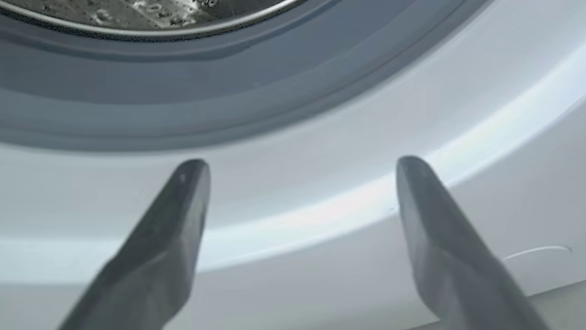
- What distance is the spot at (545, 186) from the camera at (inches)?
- 11.8 in
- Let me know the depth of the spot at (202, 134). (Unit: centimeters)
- 23.8 cm
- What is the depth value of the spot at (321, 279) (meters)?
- 0.334 m
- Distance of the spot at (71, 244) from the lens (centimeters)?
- 27.5 cm
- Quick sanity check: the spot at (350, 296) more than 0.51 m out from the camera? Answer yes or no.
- no
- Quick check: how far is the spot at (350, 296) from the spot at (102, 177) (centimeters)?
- 20.4 cm
